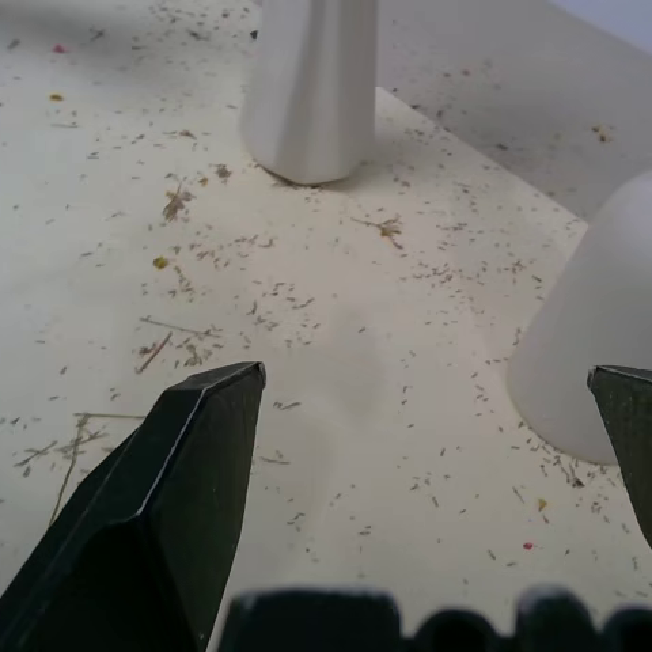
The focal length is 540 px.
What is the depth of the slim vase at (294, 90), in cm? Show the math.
Real size ≈ 6.8 cm
Edges: (249, 89), (373, 94)
Apparent size = √((373 − 249)² + (94 − 89)²) = 124 px
Depth = focal length × real size / apparent size = 540 × 6.8 / 124 = 29.6 cm
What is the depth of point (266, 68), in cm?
27.6
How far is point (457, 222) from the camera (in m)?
0.328
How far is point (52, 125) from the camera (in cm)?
29.8
